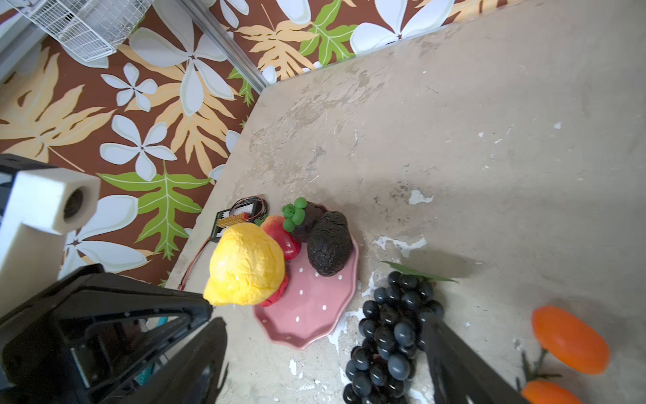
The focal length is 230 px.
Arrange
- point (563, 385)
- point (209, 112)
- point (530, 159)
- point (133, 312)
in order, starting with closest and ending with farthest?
point (133, 312)
point (563, 385)
point (530, 159)
point (209, 112)

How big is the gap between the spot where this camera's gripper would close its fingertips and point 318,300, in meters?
0.235

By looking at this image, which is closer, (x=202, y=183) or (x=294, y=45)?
(x=294, y=45)

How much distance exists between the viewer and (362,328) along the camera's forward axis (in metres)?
0.238

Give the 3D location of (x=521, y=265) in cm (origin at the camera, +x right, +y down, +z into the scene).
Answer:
(19.8, 5.9, 22.4)

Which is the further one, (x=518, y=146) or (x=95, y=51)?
(x=95, y=51)

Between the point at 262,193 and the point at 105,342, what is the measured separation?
0.379 meters

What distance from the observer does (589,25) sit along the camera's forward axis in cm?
28.1

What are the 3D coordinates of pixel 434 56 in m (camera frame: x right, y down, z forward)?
(0.200, -0.239, 0.400)

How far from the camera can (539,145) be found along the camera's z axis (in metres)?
0.257

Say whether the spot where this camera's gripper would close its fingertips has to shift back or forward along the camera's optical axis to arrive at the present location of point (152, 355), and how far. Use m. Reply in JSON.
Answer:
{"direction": "forward", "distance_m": 0.061}

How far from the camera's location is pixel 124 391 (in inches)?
5.99

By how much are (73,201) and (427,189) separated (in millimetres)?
340

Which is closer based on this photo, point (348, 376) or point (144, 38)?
point (348, 376)

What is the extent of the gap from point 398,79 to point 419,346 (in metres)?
0.403

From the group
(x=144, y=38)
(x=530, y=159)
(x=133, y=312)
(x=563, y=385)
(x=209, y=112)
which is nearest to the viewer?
(x=133, y=312)

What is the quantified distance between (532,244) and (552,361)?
0.094 meters

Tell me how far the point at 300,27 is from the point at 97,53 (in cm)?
41.6

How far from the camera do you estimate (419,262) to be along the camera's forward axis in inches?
10.84

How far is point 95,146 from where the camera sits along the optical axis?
19.25 inches

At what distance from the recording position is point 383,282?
0.288 metres

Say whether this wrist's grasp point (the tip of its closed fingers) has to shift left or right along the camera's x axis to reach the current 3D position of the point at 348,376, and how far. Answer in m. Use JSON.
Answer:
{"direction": "right", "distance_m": 0.027}

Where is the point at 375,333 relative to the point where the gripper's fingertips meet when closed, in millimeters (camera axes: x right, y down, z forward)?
(50, 64, 117)

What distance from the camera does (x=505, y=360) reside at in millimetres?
203

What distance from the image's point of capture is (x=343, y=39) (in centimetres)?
55.2

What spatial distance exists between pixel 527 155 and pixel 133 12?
64.0 centimetres

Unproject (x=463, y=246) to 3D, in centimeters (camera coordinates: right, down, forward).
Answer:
(16.1, 4.7, 25.7)
